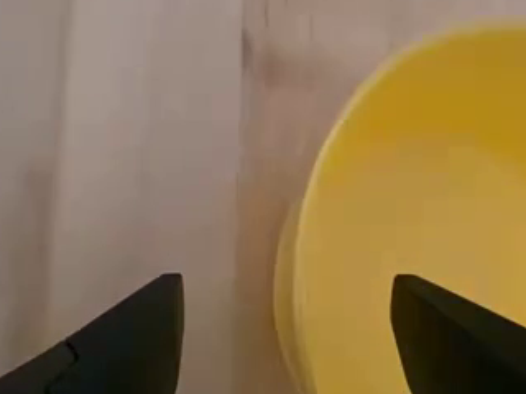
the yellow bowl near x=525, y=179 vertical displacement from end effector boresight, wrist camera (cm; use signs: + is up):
+1.2
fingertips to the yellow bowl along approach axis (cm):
4.9
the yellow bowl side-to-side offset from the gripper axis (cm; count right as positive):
+7.0
